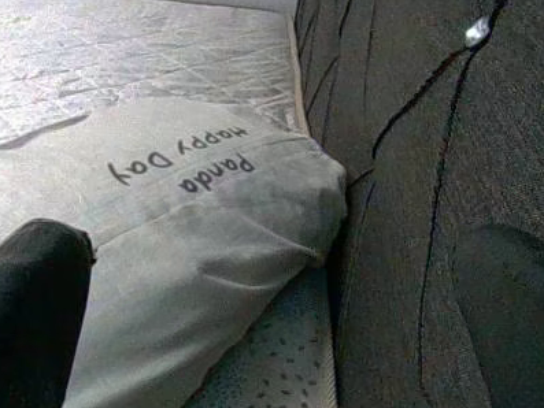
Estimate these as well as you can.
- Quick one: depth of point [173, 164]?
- 47.5 cm.
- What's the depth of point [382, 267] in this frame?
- 42.5 cm.
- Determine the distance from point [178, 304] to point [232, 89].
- 66.9 cm.
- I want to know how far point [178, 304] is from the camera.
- 39.2 cm.
